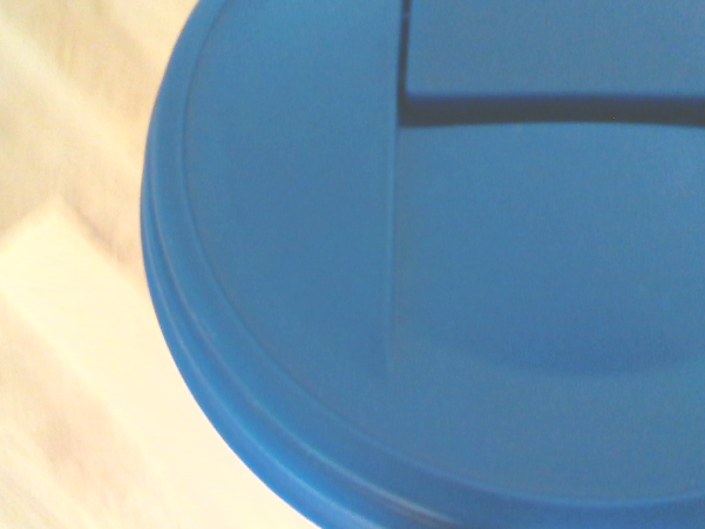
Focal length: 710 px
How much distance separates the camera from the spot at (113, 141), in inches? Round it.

15 in.

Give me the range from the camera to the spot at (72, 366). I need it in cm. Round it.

38 cm.

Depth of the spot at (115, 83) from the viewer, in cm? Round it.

39 cm.

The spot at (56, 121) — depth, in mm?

387 mm.

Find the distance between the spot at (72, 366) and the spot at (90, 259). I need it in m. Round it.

0.06 m.

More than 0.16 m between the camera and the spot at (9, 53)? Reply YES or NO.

YES.

